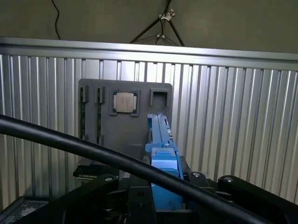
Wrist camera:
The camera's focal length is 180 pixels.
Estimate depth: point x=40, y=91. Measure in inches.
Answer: about 16.3in
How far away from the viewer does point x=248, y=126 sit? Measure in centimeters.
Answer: about 42.8cm
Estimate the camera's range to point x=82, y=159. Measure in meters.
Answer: about 0.418m
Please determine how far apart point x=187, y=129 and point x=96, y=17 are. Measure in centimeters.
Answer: about 112.2cm
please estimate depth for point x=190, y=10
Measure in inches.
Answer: about 48.5in
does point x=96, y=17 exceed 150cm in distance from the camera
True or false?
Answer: false
